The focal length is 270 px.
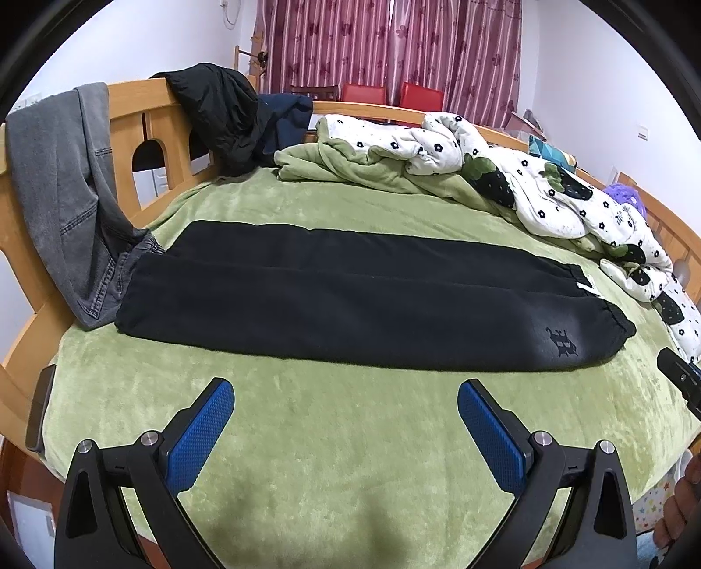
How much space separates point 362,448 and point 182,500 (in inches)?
7.35

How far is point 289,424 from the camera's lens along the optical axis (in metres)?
0.25

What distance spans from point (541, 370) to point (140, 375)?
543 mm

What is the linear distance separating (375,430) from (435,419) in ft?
0.23

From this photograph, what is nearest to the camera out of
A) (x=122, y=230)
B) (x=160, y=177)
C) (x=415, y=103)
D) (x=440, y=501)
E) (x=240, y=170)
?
(x=440, y=501)

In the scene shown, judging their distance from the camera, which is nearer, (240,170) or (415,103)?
(240,170)

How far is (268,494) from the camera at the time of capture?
0.19 m

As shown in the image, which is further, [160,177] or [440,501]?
[160,177]

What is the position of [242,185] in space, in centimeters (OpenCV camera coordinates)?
(-34.3, -38.9, 78.4)

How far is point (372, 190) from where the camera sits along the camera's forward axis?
0.78 m

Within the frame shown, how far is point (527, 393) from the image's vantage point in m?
0.29

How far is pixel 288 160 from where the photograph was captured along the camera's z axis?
763 millimetres

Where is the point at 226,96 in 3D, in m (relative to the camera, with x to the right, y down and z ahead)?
(-0.354, -0.615, 0.565)

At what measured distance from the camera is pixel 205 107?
1.710ft

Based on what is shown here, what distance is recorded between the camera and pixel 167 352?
0.950ft

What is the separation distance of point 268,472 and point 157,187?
0.77 m

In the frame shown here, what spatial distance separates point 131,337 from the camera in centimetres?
29.0

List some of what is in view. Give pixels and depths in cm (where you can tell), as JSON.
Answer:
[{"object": "green cover", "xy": [351, 460], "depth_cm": 22.9}, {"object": "white drawstring", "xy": [589, 289]}, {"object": "wooden footboard", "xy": [132, 118]}, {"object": "black jacket", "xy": [219, 114], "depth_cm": 57.0}]
